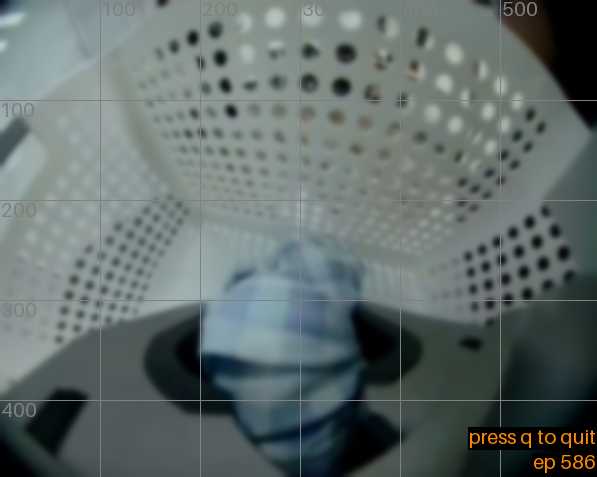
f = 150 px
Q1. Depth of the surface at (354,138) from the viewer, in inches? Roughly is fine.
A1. It's 3 inches away.

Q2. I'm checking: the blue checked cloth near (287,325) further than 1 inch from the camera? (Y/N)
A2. Y.

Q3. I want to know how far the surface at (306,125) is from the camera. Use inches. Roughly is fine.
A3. It's roughly 3 inches from the lens.

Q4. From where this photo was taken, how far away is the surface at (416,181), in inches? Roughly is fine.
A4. Roughly 4 inches.

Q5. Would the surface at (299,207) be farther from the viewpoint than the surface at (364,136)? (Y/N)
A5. Y.

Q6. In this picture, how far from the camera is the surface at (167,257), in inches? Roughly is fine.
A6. Estimated at 7 inches.

